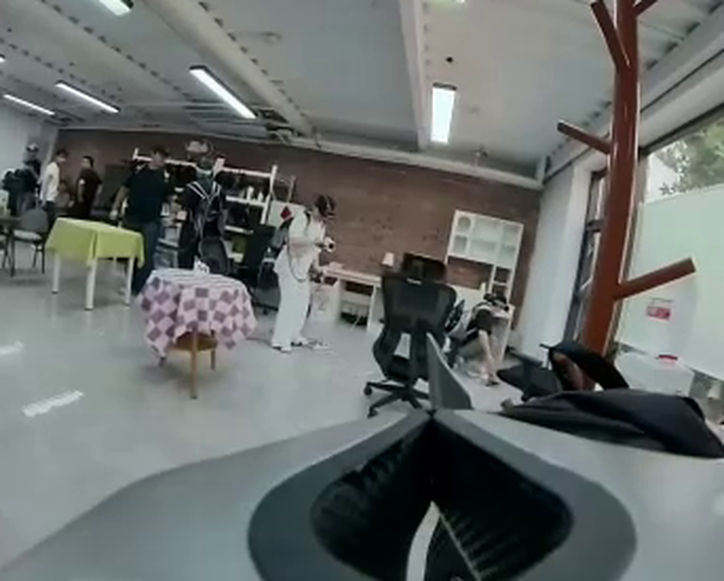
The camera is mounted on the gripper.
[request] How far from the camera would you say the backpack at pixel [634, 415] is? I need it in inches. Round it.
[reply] 7 inches
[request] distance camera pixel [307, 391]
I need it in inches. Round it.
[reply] 97 inches
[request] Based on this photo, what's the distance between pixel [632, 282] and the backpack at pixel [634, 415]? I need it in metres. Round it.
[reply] 0.16 metres
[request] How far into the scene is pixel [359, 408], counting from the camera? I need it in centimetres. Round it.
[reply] 231 centimetres
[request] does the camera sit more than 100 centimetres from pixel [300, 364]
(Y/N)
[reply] Y
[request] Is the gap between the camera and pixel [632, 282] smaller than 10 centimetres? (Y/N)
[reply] N
